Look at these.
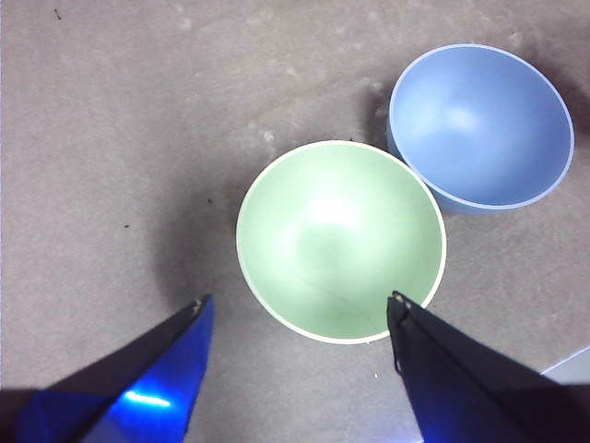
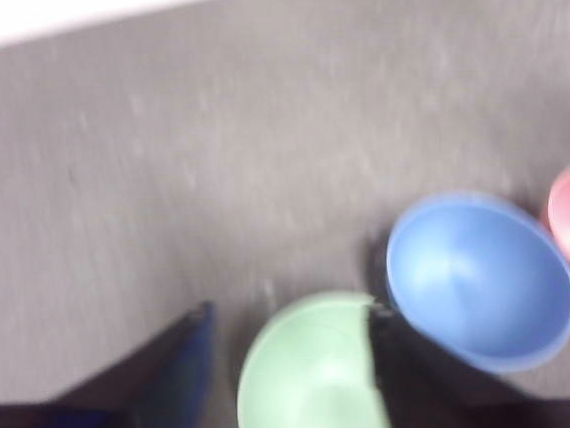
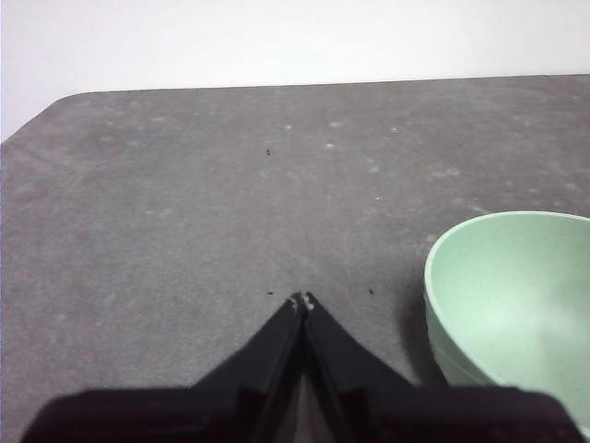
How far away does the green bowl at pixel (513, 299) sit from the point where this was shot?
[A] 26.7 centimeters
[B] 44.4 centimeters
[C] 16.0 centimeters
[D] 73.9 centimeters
[A] 26.7 centimeters
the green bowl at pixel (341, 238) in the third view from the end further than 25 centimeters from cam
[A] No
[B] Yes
[B] Yes
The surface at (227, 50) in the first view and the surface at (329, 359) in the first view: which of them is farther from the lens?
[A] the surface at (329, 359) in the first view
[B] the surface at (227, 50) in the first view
[B] the surface at (227, 50) in the first view
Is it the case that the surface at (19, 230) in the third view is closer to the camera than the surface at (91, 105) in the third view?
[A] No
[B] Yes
[B] Yes
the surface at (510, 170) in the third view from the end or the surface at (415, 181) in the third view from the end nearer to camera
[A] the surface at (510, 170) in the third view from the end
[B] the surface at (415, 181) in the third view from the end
[B] the surface at (415, 181) in the third view from the end
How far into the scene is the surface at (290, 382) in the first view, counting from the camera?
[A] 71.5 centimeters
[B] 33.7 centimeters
[B] 33.7 centimeters
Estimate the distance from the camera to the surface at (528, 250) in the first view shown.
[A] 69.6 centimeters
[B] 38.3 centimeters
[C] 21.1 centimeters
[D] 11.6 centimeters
[B] 38.3 centimeters
